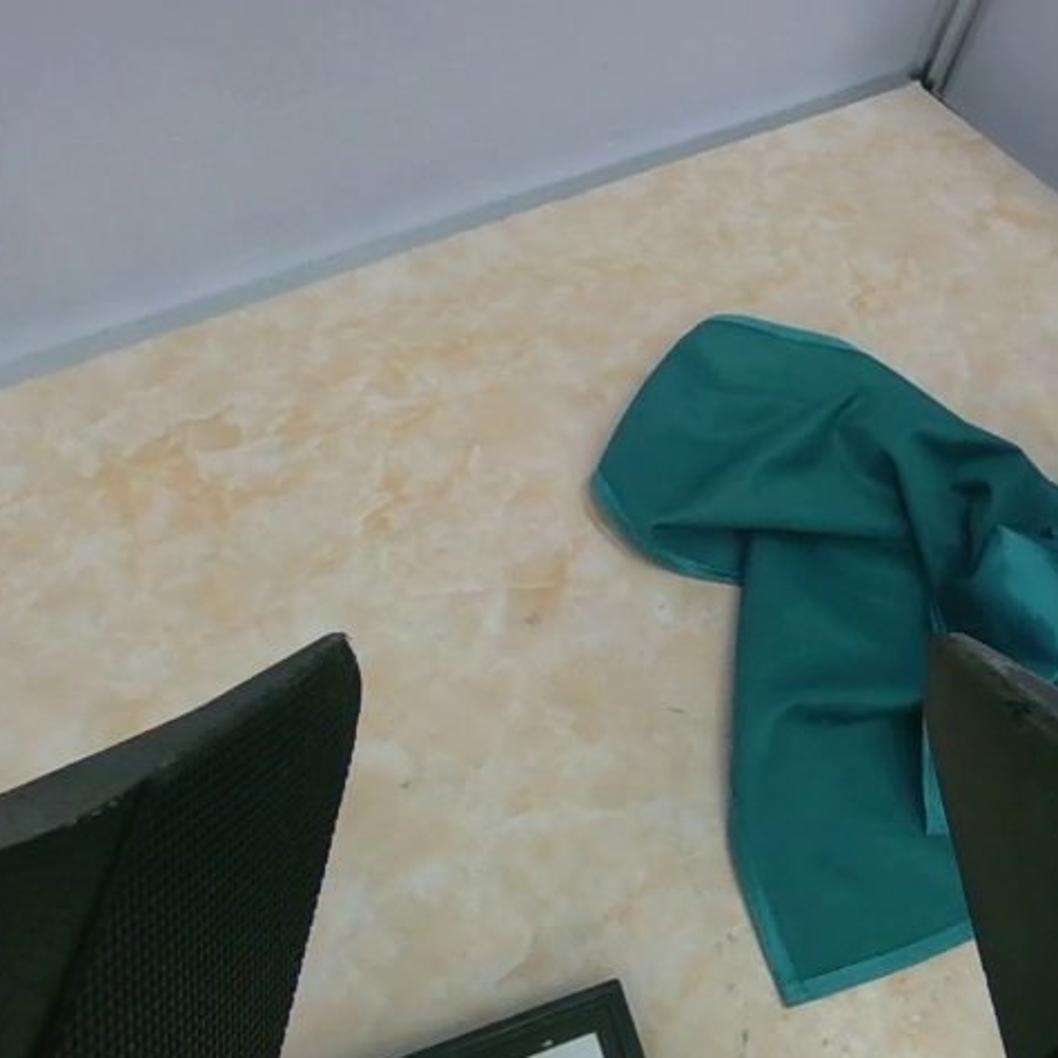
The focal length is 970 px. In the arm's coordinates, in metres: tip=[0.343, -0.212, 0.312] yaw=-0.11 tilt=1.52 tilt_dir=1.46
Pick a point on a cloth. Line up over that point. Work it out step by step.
Cloth: pixel (800, 484)
Spot straight below the gripper: (554, 1012)
Gap right in the picture ~ 0.115 m
Gap up in the picture ~ 0.257 m
Picture right, in the arm's axes = (cos(yaw), sin(yaw)) = (cos(-0.11), sin(-0.11)) = (0.994, -0.110)
Picture up, in the arm's axes = (-sin(yaw), cos(yaw)) = (0.110, 0.994)
Move = gap right * picture right + gap up * picture up = 0.115 * (0.994, -0.110) + 0.257 * (0.110, 0.994) = (0.143, 0.243) m
Target = tip + move = (0.343, -0.212) + (0.143, 0.243) = (0.486, 0.031) m
Length of the move = sqrt(0.143**2 + 0.243**2) = 0.282 m
Lined up already (within 0.02 m)? 0.282 >= 0.02, so no
